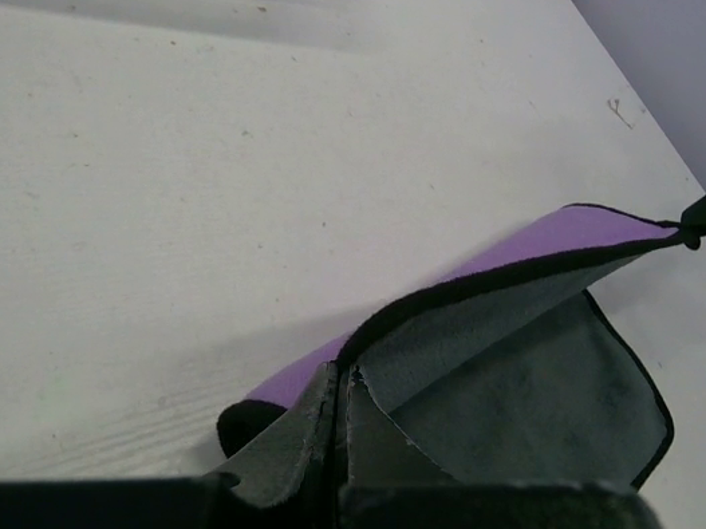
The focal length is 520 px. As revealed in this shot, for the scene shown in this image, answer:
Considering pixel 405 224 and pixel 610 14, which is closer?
pixel 405 224

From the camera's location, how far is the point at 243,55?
0.342 m

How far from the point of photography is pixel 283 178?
30.3cm

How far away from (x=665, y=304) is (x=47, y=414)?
454 mm

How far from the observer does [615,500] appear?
3.2 centimetres

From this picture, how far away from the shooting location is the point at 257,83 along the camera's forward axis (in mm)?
335

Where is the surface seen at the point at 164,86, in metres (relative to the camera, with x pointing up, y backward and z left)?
(0.099, -0.297, 0.105)

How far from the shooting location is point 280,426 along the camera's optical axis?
98mm

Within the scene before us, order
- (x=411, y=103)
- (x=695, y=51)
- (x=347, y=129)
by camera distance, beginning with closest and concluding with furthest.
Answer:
(x=347, y=129) → (x=411, y=103) → (x=695, y=51)

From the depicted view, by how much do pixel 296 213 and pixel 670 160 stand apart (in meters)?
0.536

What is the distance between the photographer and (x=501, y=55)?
1.741 feet

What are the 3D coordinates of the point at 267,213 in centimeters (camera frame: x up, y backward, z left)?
(2.7, -28.4, 4.6)

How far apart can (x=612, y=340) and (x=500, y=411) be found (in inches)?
5.41

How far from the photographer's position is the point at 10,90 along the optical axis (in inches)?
9.88

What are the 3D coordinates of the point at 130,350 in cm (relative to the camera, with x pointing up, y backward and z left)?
(-3.5, -21.4, 9.1)

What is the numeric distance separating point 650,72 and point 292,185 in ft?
2.082

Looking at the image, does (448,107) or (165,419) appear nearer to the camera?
(165,419)

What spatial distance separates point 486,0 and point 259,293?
1.611ft

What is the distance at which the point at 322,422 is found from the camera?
0.100 meters

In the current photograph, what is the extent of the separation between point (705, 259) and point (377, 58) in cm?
39.4

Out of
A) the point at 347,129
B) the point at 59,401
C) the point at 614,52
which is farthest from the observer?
the point at 614,52

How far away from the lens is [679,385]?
387 mm

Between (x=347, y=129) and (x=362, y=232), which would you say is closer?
(x=362, y=232)
